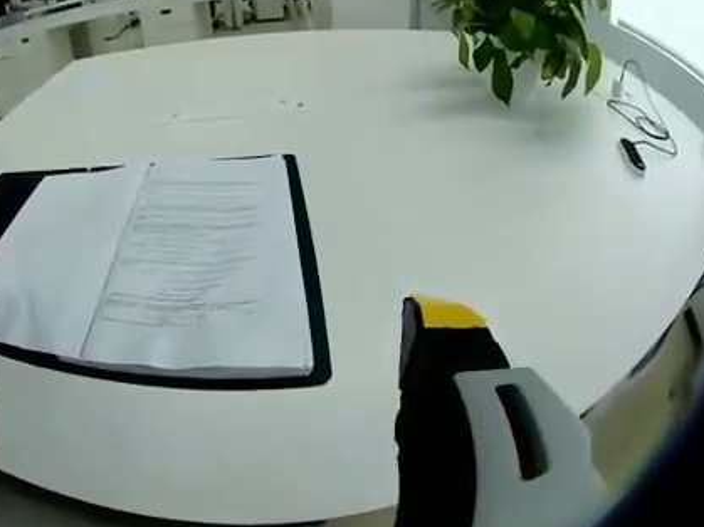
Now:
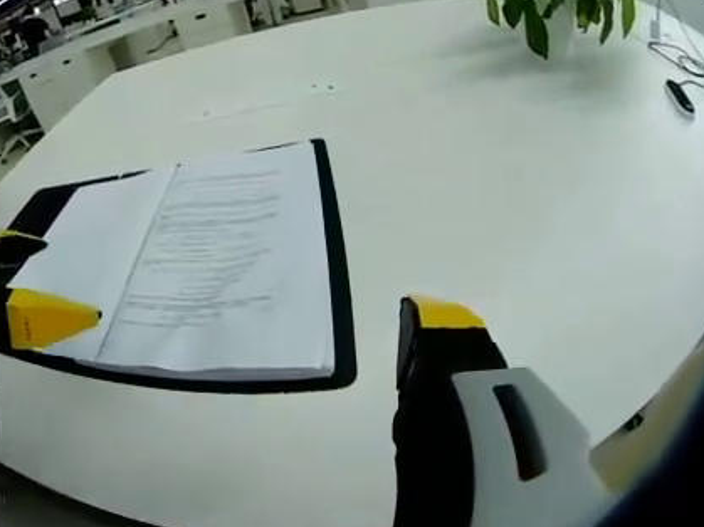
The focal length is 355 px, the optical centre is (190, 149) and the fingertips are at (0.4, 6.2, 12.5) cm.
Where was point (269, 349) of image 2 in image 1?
[252, 350]
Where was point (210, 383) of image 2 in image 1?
[195, 380]
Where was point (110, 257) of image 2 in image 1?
[84, 252]
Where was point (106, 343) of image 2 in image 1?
[89, 340]
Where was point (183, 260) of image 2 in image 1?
[163, 262]
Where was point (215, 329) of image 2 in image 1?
[199, 330]
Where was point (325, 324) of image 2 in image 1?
[303, 328]
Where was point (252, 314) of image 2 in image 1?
[234, 317]
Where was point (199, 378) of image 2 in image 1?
[185, 375]
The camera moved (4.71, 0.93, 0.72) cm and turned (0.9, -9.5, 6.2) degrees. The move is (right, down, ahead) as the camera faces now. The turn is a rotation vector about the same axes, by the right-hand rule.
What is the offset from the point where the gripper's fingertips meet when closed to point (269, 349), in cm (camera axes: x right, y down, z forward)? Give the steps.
In image 1: (252, 350)
Lens distortion: significant, but it mostly cancels in the depth
Corrected for the turn = (252, 350) rotated by (-0.9, 9.5, -6.2) degrees = (339, 356)
Disparity in x = 339 - 269 = 70 px
Pixels from centre = 339 - 190 = 149 px
Depth = (focal length * move right - pixels from centre * move ahead) / disparity = (355 * 4.71 - 149 * 0.72) / 70 = (1672.05 - 107.28) / 70 = 1564.77 / 70 = 22.4 cm
Right of the camera ≈ 5.7 cm
Down from the camera ≈ 14.6 cm
Offset = (right, down, depth) - fingertips = (5.7, 14.6, 22.4) - (0.4, 6.2, 12.5) = (5.3, 8.4, 9.9) cm
Between the fingers? no
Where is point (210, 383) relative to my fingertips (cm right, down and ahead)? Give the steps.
In image 1: (195, 380)
Lens distortion: significant, but it mostly cancels in the depth
Corrected for the turn = (195, 380) rotated by (-0.9, 9.5, -6.2) degrees = (281, 388)
Disparity in x = 281 - 210 = 71 px
Pixels from centre = 281 - 190 = 91 px
Depth = (focal length * move right - pixels from centre * move ahead) / disparity = (355 * 4.71 - 91 * 0.72) / 71 = (1672.05 - 65.52) / 71 = 1606.53 / 71 = 22.6 cm
Right of the camera ≈ 1.5 cm
Down from the camera ≈ 17.8 cm
Offset = (right, down, depth) - fingertips = (1.5, 17.8, 22.6) - (0.4, 6.2, 12.5) = (1.1, 11.6, 10.1) cm
Between the fingers? no
